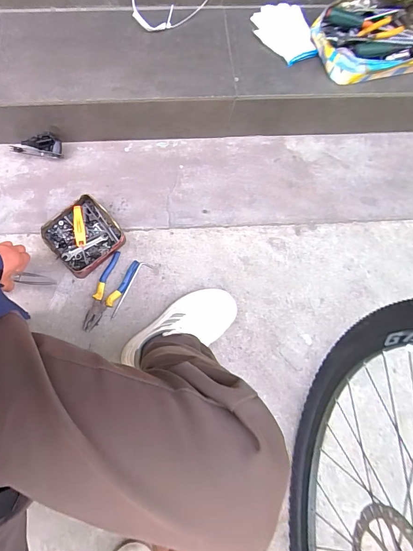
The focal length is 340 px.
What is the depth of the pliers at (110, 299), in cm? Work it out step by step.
Edge pixels: (118, 255), (82, 324)
Real size across the line of sight ≈ 18.6 cm
Size in the image = √((118 − 82)² + (324 − 255)²) = 78 px
Depth = focal length × real size / size in the image = 340 × 18.6 / 78 = 81.1 cm
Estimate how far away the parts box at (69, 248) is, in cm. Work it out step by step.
Edge pixels: (56, 257), (109, 213)
Real size across the line of sight ≈ 17.0 cm
Size in the image = √((109 − 56)² + (257 − 213)²) = 69 px
Depth = focal length × real size / size in the image = 340 × 17.0 / 69 = 83.8 cm
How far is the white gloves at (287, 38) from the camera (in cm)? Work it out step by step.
Edge pixels: (269, 4), (292, 65)
Real size across the line of sight ≈ 16.6 cm
Size in the image = √((292 − 269)² + (65 − 4)²) = 65 px
Depth = focal length × real size / size in the image = 340 × 16.6 / 65 = 86.8 cm
